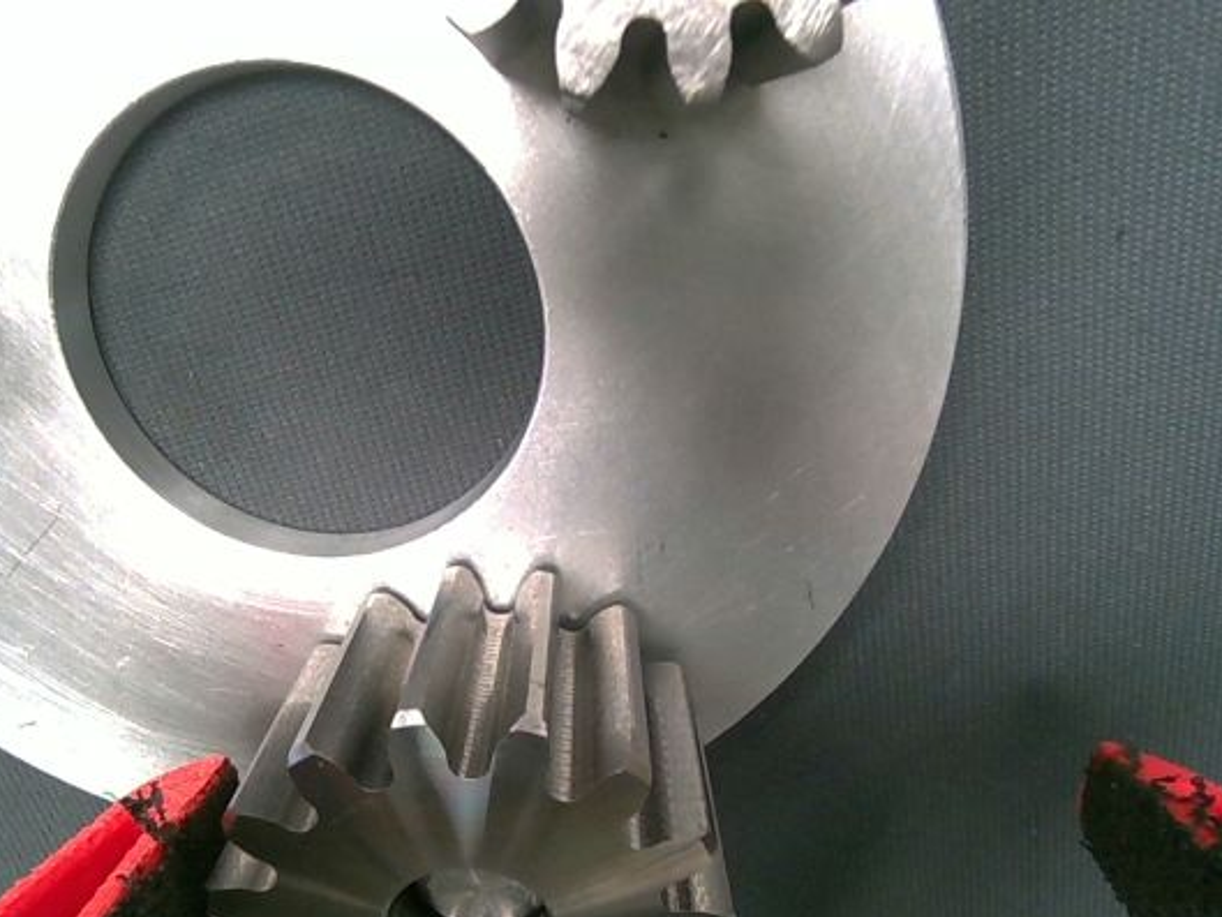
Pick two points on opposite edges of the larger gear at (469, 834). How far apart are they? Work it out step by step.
Real size ~ 4.6 cm
Edge pixels: (213, 884), (708, 789)
Size in pixels = sqrt((708 - 213)**2 + (884 - 789)**2) = 504 px
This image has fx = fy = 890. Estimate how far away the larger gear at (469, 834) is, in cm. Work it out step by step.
Depth = focal length * real size / size in pixels = 890 * 4.6 / 504 = 8.1 cm
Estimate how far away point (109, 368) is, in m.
0.098
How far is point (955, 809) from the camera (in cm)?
12.8
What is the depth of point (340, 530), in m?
0.107
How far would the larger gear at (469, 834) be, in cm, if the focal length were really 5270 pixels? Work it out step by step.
Depth = focal length * real size / size in pixels = 5270 * 4.6 / 504 = 48.1 cm
